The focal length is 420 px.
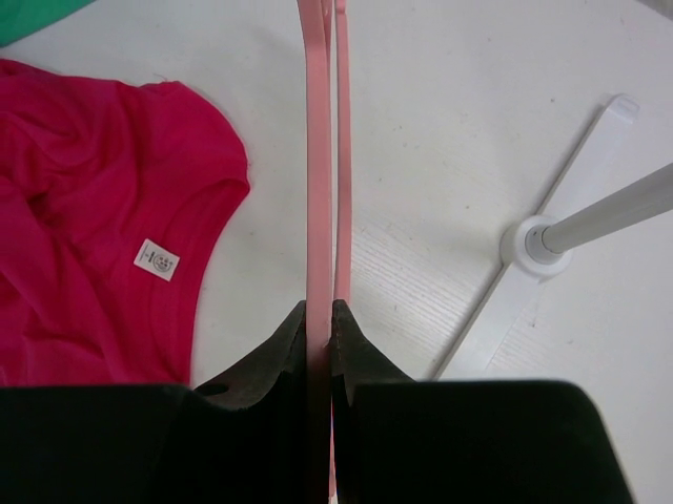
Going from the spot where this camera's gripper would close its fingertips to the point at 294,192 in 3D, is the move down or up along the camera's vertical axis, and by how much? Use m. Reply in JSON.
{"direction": "up", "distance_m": 0.078}

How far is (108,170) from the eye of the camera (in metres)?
0.346

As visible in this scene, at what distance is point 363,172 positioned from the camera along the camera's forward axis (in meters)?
0.397

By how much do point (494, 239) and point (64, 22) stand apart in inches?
18.62

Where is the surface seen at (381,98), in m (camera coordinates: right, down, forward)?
(0.043, -0.157, 0.414)

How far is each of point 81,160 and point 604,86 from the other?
1.677ft

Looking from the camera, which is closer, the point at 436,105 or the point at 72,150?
the point at 72,150

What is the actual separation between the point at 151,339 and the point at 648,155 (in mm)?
509

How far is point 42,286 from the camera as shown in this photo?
1.077 ft

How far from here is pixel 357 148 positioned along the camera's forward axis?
402 millimetres

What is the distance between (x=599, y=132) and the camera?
403mm

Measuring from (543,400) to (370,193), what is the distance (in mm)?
367

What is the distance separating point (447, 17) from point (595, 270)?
0.988ft

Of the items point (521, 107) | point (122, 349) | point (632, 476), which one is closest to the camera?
point (122, 349)

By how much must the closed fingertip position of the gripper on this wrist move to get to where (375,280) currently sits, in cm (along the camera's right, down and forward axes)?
(3.9, 0.4, 22.8)

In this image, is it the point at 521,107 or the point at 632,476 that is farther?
the point at 521,107

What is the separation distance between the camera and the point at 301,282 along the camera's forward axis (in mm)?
373

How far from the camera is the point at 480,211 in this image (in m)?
0.397

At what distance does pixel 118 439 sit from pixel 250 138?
393 mm

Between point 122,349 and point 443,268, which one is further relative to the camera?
point 443,268

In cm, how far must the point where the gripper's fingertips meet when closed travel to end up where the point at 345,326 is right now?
3.7

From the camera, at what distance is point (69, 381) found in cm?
32.5

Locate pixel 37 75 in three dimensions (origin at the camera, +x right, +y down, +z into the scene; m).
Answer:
(-0.252, -0.151, 0.343)

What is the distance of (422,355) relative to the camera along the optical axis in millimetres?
367

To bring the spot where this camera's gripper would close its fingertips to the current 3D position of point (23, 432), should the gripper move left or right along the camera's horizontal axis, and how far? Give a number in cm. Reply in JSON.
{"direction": "left", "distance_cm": 1.9}

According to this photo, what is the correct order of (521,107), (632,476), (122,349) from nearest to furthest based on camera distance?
1. (122,349)
2. (632,476)
3. (521,107)

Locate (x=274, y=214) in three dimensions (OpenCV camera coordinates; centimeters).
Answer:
(-5.9, -3.7, 38.4)
